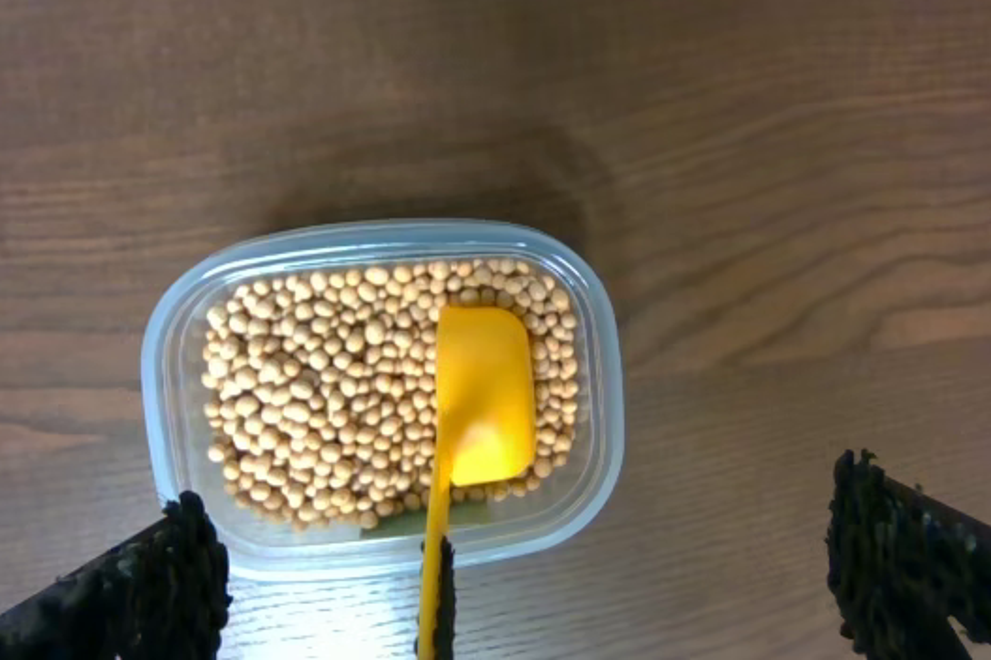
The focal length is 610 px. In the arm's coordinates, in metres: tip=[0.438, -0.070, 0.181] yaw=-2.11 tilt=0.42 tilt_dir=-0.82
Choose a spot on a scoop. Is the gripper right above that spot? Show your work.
Scoop: pixel (482, 360)
Spot straight below the gripper: (463, 412)
Error right in the image ≈ 0.006 m
Error up in the image ≈ 0.017 m
Image right, in the arm's axes = (cos(yaw), sin(yaw)) = (cos(-2.11), sin(-2.11)) = (-0.513, -0.858)
Image up, in the arm's axes = (-sin(yaw), cos(yaw)) = (0.858, -0.513)
Move = error right * image right + error up * image up = 0.006 * (-0.513, -0.858) + 0.017 * (0.858, -0.513) = (0.012, -0.014) m
New position = tip + move = (0.438, -0.070) + (0.012, -0.014) = (0.450, -0.084) m
Distance to move = sqrt(0.012^2 + (-0.014)^2) = 0.018 m
Lined up (within 0.02 m)? 0.018 < 0.02, so yes
